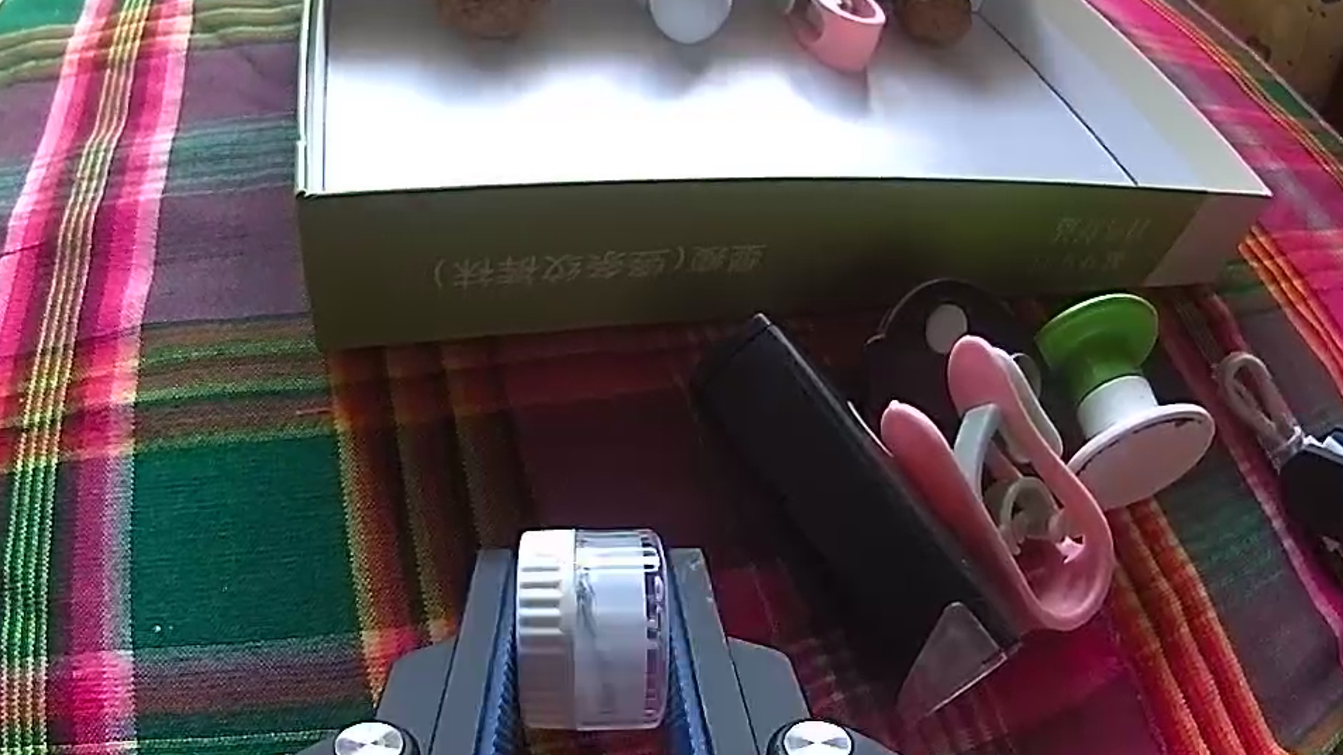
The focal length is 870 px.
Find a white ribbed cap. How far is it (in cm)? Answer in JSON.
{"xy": [591, 628], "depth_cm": 10.0}
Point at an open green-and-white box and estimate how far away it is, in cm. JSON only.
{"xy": [727, 245], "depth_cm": 15.1}
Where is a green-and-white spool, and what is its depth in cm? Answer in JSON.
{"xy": [1115, 386], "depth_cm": 14.3}
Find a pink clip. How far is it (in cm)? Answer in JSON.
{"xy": [826, 9], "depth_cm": 23.2}
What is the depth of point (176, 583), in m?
0.122
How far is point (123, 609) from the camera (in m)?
0.118
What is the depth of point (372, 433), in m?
0.145
